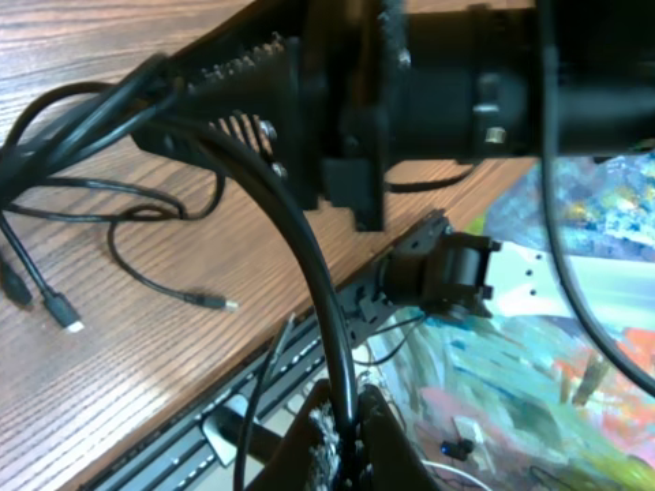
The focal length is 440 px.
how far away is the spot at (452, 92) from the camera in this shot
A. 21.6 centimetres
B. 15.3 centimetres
B
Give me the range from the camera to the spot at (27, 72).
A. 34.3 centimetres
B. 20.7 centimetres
A
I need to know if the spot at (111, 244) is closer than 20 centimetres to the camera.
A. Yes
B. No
B
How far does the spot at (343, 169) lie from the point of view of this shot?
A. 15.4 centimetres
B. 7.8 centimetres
A
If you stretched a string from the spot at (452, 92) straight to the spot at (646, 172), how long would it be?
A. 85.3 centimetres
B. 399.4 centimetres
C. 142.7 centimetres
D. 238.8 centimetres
A
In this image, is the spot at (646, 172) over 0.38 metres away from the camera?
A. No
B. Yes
B
